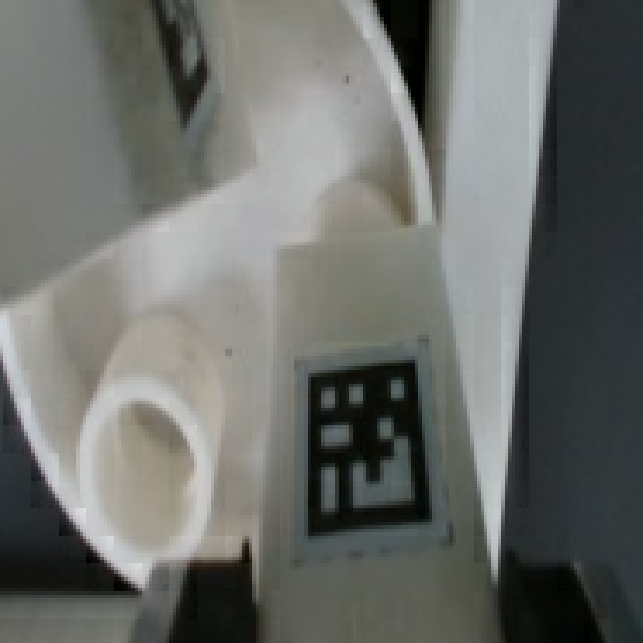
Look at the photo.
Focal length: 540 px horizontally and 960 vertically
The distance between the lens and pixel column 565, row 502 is 18 centimetres.
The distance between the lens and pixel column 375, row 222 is 14 centimetres.
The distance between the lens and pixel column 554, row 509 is 18 centimetres.
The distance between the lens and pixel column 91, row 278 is 15 centimetres.
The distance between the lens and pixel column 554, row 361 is 17 centimetres.
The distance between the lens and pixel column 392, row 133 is 13 centimetres.
